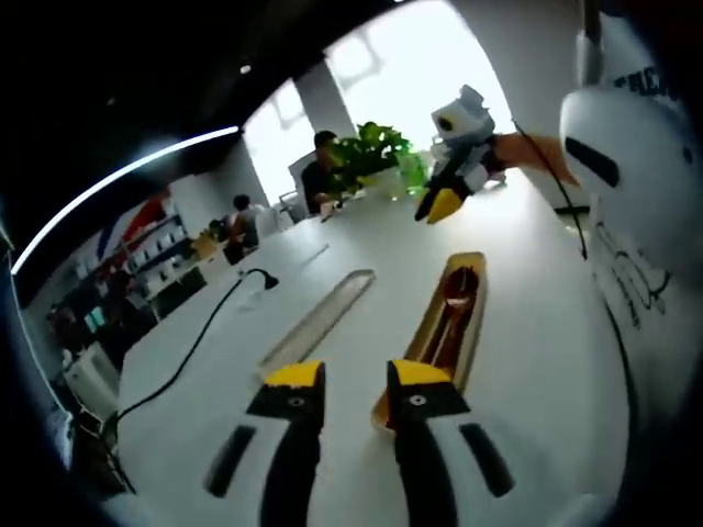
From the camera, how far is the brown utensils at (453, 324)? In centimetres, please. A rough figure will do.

approximately 21 cm

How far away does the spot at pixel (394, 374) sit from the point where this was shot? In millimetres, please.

approximately 96 mm

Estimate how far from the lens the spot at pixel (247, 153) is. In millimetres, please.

approximately 3784 mm

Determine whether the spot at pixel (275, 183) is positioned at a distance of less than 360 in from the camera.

yes

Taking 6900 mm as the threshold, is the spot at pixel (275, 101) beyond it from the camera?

no

